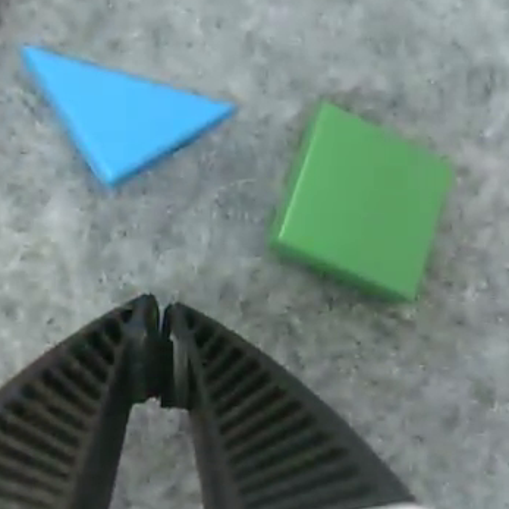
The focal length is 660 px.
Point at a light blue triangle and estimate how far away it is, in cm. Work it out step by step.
Pixel: (121, 115)
Edge pixels: (98, 180), (129, 76)
Apparent size = √((129 - 98)² + (180 - 76)²) = 109 px
Physical size ≈ 2.4 cm
Depth = focal length × physical size / apparent size = 660 × 2.4 / 109 = 14.5 cm
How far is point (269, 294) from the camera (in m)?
0.153
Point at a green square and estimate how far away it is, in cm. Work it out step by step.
Pixel: (364, 200)
Edge pixels: (335, 278), (390, 132)
Apparent size = √((390 - 335)² + (278 - 132)²) = 156 px
Physical size ≈ 3.7 cm
Depth = focal length × physical size / apparent size = 660 × 3.7 / 156 = 15.7 cm
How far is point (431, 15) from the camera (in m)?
0.177
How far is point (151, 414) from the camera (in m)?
0.142
